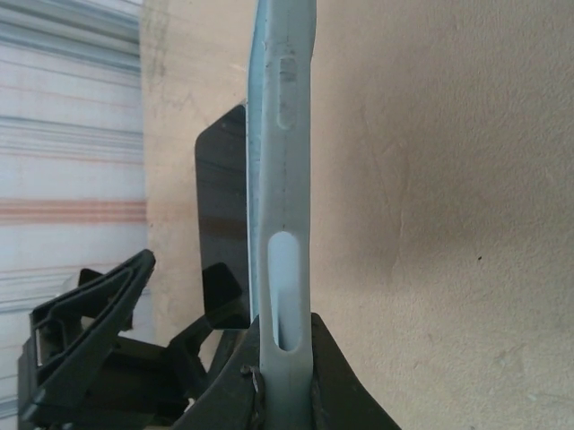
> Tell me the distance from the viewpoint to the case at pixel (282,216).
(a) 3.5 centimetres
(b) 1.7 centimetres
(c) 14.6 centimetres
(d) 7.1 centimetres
d
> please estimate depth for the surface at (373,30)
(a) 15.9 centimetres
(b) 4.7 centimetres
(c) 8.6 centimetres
a
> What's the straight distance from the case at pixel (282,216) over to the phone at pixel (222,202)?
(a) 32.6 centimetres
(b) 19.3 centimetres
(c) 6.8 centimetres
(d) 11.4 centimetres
b
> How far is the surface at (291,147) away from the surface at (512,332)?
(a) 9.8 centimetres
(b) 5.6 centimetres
a
